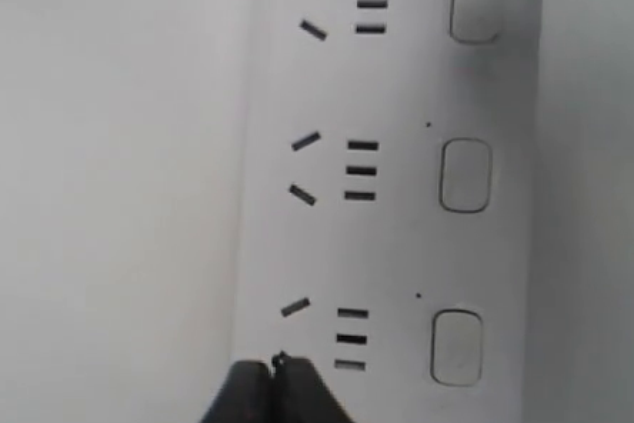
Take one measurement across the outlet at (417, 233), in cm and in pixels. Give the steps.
Physical span ≈ 7.1 cm
Edges: (243, 225), (529, 239)
Apparent span = √((529 - 243)² + (239 - 225)²) = 286 px
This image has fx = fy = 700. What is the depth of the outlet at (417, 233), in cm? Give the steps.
Depth = focal length · physical span / apparent span = 700 · 7.1 / 286 = 17.4 cm
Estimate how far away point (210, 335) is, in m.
0.205
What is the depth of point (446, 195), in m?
0.176
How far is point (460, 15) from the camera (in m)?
0.178
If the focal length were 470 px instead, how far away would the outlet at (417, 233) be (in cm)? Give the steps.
Depth = focal length · physical span / apparent span = 470 · 7.1 / 286 = 11.7 cm
